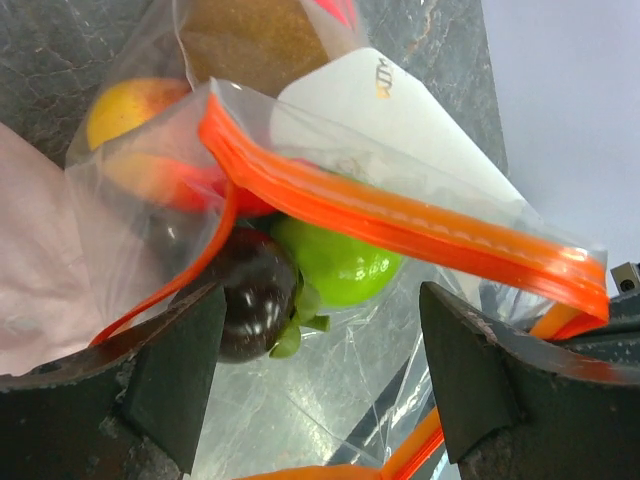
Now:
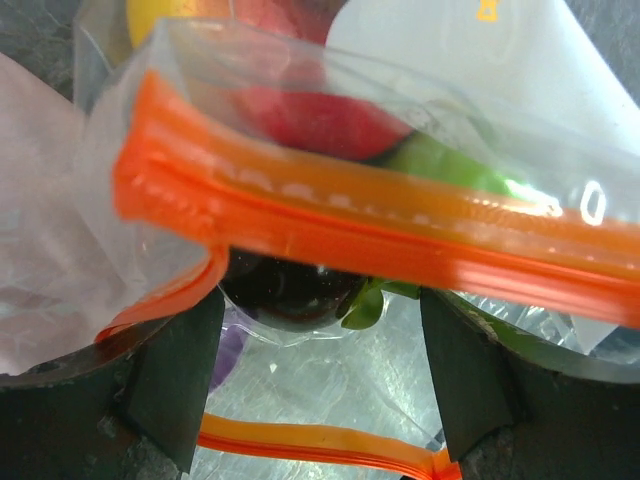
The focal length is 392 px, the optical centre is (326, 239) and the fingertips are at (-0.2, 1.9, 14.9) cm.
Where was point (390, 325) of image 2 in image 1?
[304, 344]
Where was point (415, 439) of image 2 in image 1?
[327, 445]
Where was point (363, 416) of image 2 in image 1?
[280, 424]
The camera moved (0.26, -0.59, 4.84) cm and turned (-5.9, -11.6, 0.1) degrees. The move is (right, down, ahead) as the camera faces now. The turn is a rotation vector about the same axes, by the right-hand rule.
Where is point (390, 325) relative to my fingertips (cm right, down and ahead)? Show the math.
Match in image 1: (304, 344)
Lens distortion: small
Corrected for the turn = (304, 344) rotated by (5.9, 11.6, -0.1) degrees = (384, 302)
Shift in y = 302 − 325 = -23 px
Pixels from centre = 302 − 239 = 63 px
Depth = (focal length × move down − pixels from centre × move ahead) ÷ shift = (392 × (-0.59) − 63 × 4.84) ÷ (-23) = (-231.28 − 304.92) ÷ (-23) = -536.2 ÷ (-23) = 23.3 cm
Right of the camera = (x − centre x) × depth ÷ focal length = (390 − 326) × 23.3 ÷ 392 = 3.8 cm
Down from the camera = (y − centre y) × depth ÷ focal length = (325 − 239) × 23.3 ÷ 392 = 5.1 cm
From the fingertips = (right, down, depth) − fingertips = (3.8, 5.1, 23.3) − (-0.2, 1.9, 14.9) = (4.0, 3.2, 8.4) cm
Between the fingers? no
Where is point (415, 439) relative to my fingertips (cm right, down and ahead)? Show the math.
Match in image 1: (327, 445)
Lens distortion: small
Corrected for the turn = (327, 445) rotated by (5.9, 11.6, -0.1) degrees = (406, 399)
Shift in y = 399 − 439 = -40 px
Pixels from centre = 399 − 239 = 160 px
Depth = (focal length × move down − pixels from centre × move ahead) ÷ shift = (392 × (-0.59) − 160 × 4.84) ÷ (-40) = (-231.28 − 774.4) ÷ (-40) = -1005.68 ÷ (-40) = 25.1 cm
Right of the camera ≈ 5.8 cm
Down from the camera ≈ 13.0 cm
From the fingertips = (right, down, depth) − fingertips = (5.8, 13.0, 25.1) − (-0.2, 1.9, 14.9) = (6.0, 11.1, 10.2) cm
Between the fingers? no
